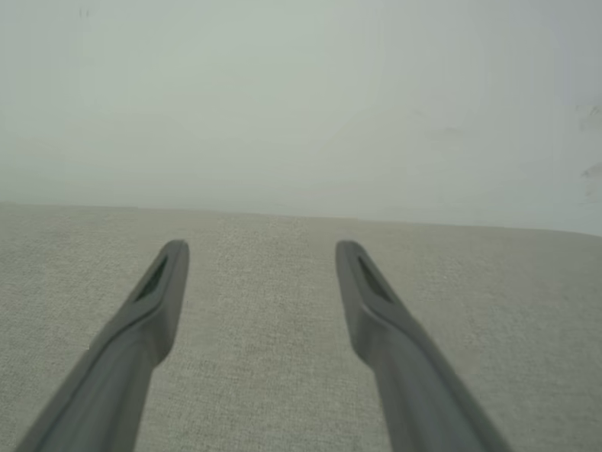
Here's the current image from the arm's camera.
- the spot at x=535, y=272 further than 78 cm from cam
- no
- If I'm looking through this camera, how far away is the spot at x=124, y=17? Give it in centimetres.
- around 53.1 cm
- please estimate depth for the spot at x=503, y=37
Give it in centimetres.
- around 52.0 cm
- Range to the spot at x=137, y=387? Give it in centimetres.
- around 6.9 cm
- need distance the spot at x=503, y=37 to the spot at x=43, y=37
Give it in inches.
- around 26.9 in
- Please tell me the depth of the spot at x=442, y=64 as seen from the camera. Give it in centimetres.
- around 53.9 cm
